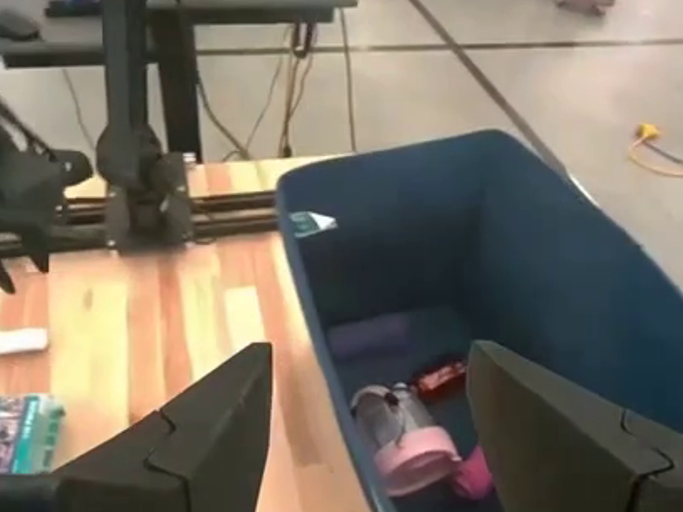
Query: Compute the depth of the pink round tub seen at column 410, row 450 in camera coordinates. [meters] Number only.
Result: 0.534
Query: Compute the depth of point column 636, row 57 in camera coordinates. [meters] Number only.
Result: 3.763
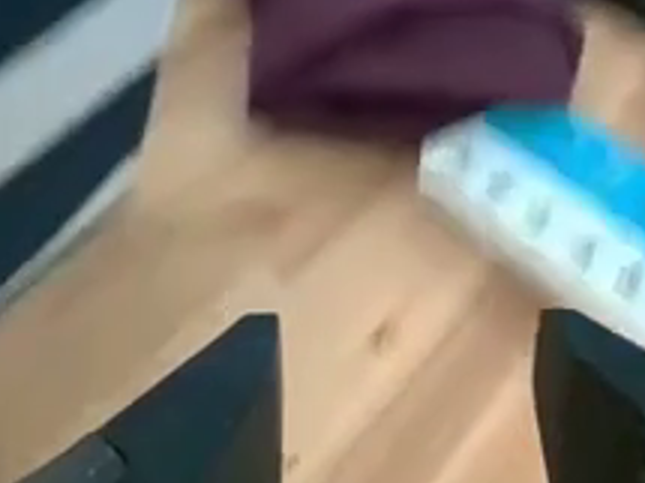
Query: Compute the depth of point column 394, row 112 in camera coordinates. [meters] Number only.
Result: 0.519
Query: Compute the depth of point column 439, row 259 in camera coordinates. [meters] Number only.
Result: 0.478
